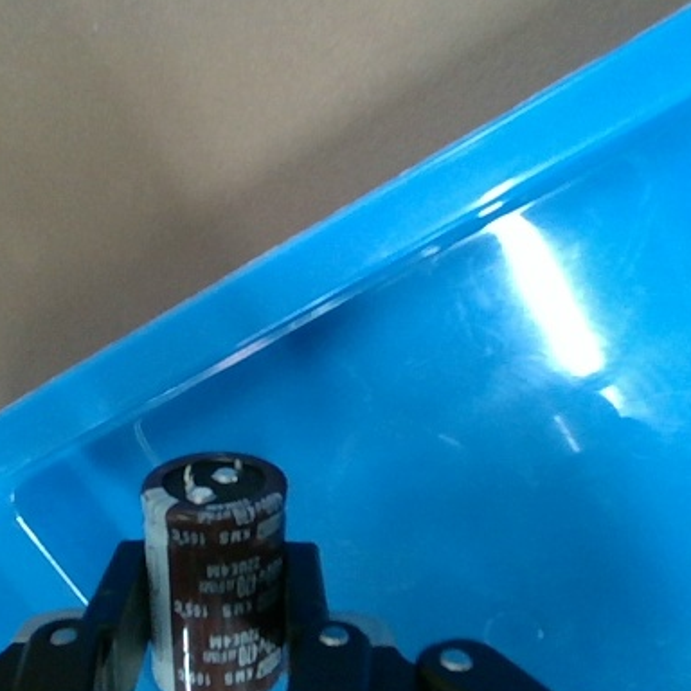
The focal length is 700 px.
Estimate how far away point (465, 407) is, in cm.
17.7
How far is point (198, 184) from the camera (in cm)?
16.8
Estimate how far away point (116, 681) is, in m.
0.125
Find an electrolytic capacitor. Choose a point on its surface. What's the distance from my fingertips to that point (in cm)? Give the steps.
Where the fingertips would meet: at (215, 607), depth ≈ 16.4 cm
Electrolytic capacitor: at (215, 506), depth ≈ 12.9 cm
Ahead = object depth - fingertip depth = 12.9 - 16.4 = -3.5 cm
Right of the fingertips ≈ 0.2 cm
Down from the fingertips ≈ -3.2 cm
Distance = √(ahead² + right² + down²) = √((-3.5)² + 0.2² + (-3.2)²) = 4.7 cm
